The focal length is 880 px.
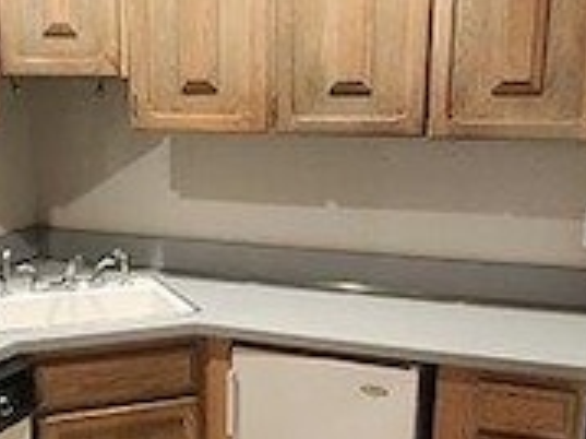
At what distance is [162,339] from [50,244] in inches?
36.6

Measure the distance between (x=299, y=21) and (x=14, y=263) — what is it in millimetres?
1247

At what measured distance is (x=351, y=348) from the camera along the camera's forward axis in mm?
2115

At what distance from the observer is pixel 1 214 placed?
2810 millimetres

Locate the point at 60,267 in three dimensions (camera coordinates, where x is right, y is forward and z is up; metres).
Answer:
(-0.76, 2.82, -0.16)

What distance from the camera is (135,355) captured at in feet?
7.21

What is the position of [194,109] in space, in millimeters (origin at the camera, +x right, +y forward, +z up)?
(-269, 2373, 284)

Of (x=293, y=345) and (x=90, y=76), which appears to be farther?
(x=90, y=76)

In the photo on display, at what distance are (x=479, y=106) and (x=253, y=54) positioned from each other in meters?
0.58

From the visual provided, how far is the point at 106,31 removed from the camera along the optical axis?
7.76 ft

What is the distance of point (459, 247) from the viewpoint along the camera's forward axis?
2.52m

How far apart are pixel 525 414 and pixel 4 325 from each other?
1.31m

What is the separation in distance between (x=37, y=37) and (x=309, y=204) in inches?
35.6

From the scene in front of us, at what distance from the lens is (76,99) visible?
2851 mm

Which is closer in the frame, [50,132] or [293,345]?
[293,345]

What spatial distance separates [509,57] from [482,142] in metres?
0.41

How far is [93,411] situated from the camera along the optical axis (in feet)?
7.11

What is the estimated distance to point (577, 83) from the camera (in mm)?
2070

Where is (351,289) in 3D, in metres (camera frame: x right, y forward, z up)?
(0.17, 2.61, -0.22)

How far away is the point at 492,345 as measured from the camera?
2.09m

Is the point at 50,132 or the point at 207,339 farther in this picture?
the point at 50,132
